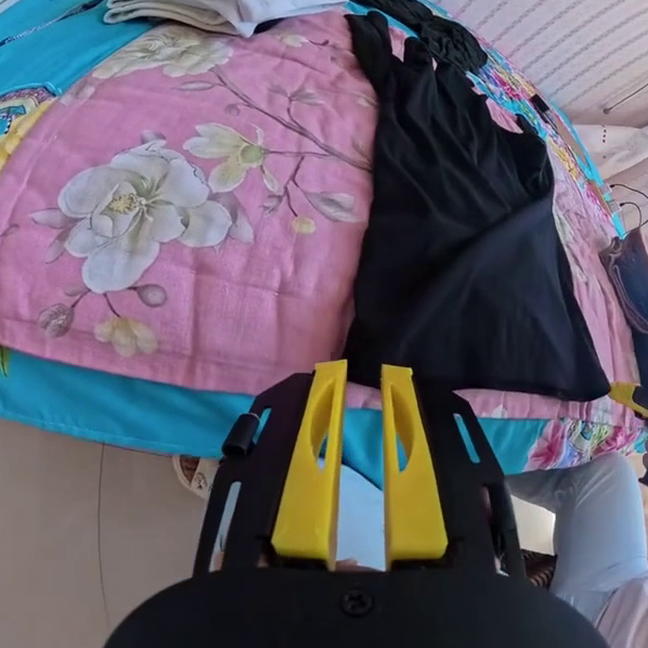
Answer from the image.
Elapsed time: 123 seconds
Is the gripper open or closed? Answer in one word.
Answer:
Open
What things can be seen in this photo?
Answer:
A bed with a pink floral cover and blue bedding, a black garment, some folded white fabric, a person's legs in light trousers, and a black and yellow gripper.
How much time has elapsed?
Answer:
The elapsed time is 123 seconds.
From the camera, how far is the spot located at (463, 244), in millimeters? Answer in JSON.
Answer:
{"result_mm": 348}
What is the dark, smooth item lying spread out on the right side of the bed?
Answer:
A black garment
